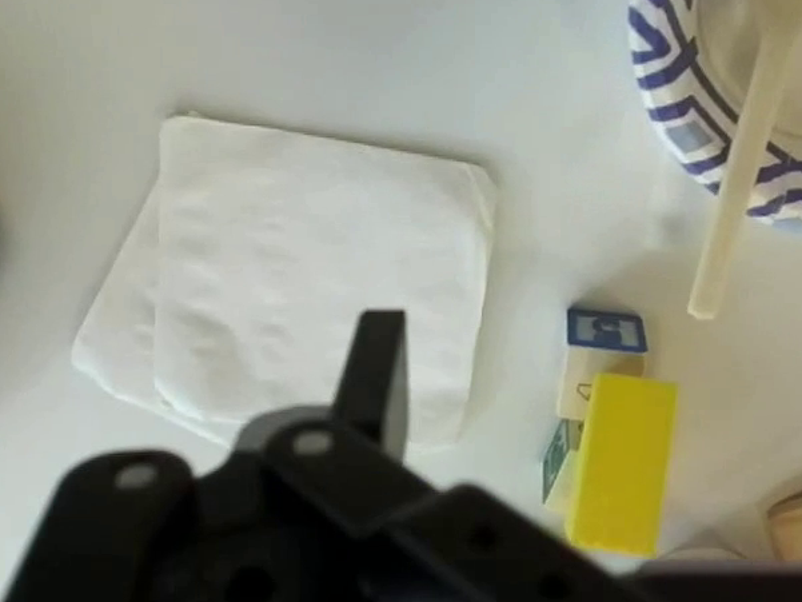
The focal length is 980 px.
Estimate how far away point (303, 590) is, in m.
0.117
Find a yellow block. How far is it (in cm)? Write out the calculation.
Pixel: (631, 407)
Opposite edges: (609, 550), (635, 378)
Size in the image = √((635 - 609)² + (550 - 378)²) = 174 px
Physical size ≈ 6.3 cm
Distance = focal length · physical size / size in the image = 980 · 6.3 / 174 = 35.5 cm
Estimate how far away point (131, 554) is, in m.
0.095
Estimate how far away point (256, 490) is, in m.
0.114
